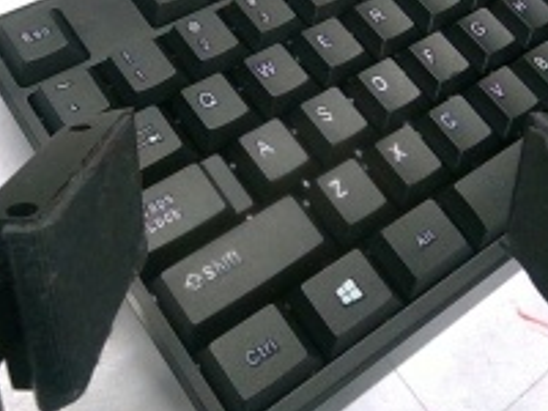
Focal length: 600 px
Prompt: is the keyboard @ (365, 45) further away than 30 cm from cam
Response: no

Prompt: What's the as-the-crow-flies distance from the keyboard @ (365, 45) to the surface at (143, 141)? [cm] Number only.
Response: 6.9

Prompt: Quick one: the surface at (193, 201) nearer the lens than the surface at (368, 23)?
Response: yes

Prompt: How far away from the viewer does the surface at (168, 182) sit? [cm] Number only.
Response: 13.9

Prompt: i need the depth for the surface at (217, 300)
[cm] Number only.
Response: 12.9

Prompt: Nearer to camera: the surface at (439, 182), or the surface at (23, 371)?
Response: surface at (23, 371)

